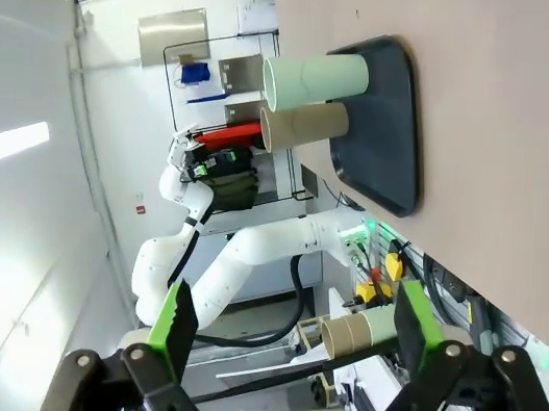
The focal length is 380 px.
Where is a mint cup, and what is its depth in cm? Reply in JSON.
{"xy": [295, 81], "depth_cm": 54.1}
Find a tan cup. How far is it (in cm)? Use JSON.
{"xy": [314, 123], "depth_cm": 67.8}
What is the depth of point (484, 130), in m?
0.34
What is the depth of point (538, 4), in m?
0.23
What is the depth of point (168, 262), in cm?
112.2
